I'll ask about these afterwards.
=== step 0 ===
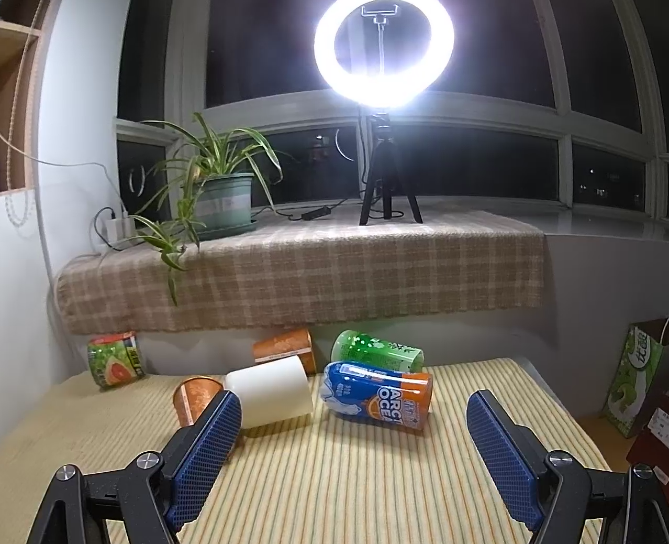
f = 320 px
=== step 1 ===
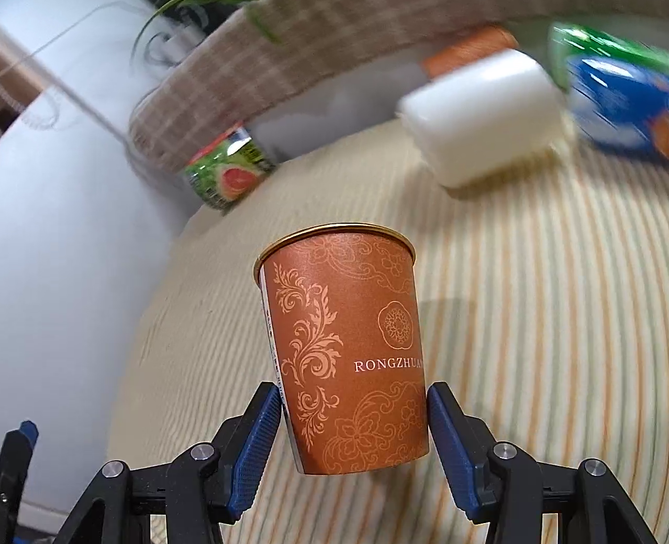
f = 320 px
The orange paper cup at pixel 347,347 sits 0.096 m from the camera.
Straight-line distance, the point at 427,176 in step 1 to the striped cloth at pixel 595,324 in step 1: 0.160 m.
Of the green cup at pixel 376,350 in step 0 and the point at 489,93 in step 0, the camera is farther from the point at 489,93 in step 0.
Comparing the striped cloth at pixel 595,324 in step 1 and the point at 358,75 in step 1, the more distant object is the point at 358,75 in step 1.
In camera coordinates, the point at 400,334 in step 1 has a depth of 0.102 m.
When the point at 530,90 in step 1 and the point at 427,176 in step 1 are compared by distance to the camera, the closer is the point at 530,90 in step 1.
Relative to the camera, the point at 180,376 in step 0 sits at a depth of 0.473 m.
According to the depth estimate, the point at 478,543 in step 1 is 0.090 m from the camera.
